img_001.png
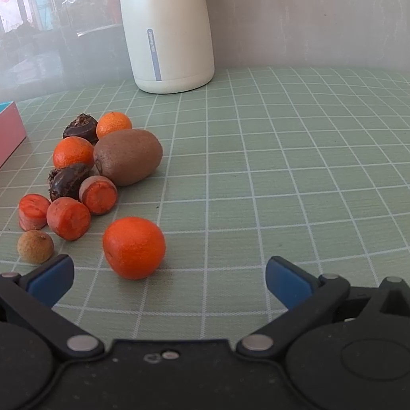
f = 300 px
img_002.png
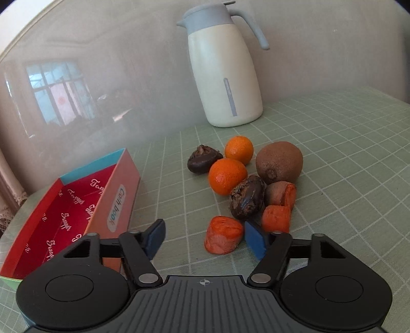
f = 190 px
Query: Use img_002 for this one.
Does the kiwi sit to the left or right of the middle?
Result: right
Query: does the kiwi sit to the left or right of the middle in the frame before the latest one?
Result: left
